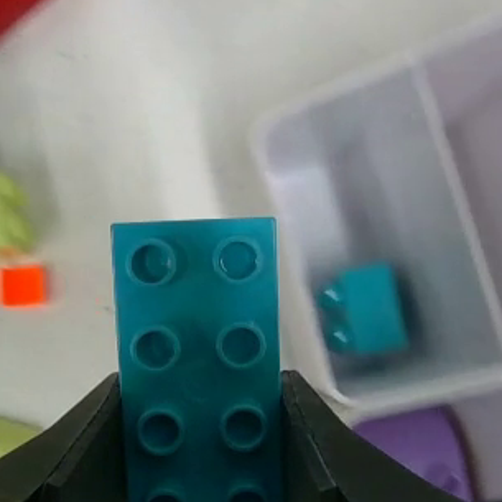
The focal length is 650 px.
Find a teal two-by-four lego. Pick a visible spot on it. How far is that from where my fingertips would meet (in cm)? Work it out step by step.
Where the fingertips would meet: at (207, 386), depth ≈ 14.9 cm
Teal two-by-four lego: at (198, 372), depth ≈ 12.5 cm
Forward = object depth − fingertip depth = 12.5 − 14.9 = -2.4 cm
Right of the fingertips ≈ -0.1 cm
Down from the fingertips ≈ -0.6 cm
Total distance = √(forward² + right² + down²) = √((-2.4)² + (-0.1)² + (-0.6)²) = 2.5 cm
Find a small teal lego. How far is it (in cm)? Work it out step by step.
Location: (367, 310)
Edge pixels: (354, 267), (369, 357)
Size in pixels = √((369 − 354)² + (357 − 267)²) = 91 px
Real size ≈ 3.3 cm
Distance from the camera = focal length × real size / size in pixels = 650 × 3.3 / 91 = 23.6 cm
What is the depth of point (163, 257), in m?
0.123
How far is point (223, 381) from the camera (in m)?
0.125
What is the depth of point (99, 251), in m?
0.269
